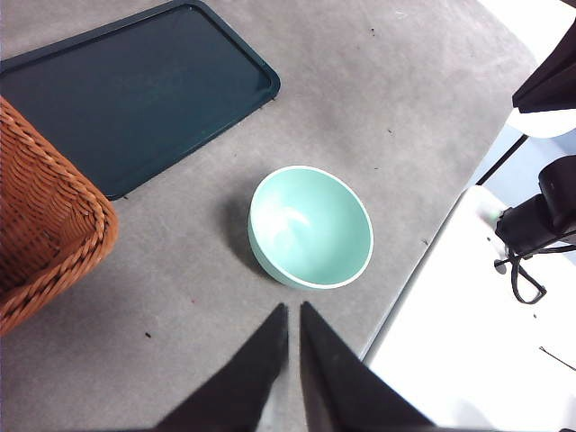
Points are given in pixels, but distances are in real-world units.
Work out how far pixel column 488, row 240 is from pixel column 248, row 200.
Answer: 317mm
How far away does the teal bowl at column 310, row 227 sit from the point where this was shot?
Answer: 417mm
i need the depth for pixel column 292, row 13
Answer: 575mm
